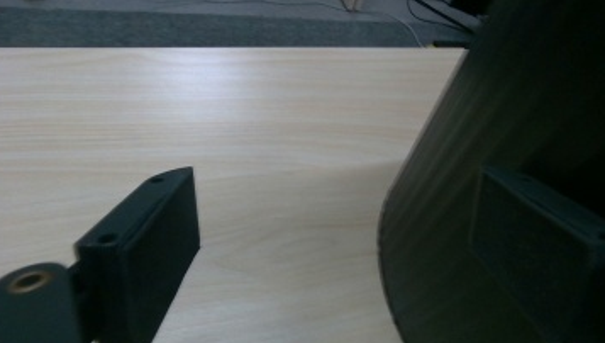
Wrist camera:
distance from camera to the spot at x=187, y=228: 8.9 cm
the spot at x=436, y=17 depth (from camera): 168.8 cm
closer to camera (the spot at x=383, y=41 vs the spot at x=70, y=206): the spot at x=70, y=206
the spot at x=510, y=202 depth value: 7.4 cm
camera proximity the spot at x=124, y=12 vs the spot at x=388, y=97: the spot at x=388, y=97
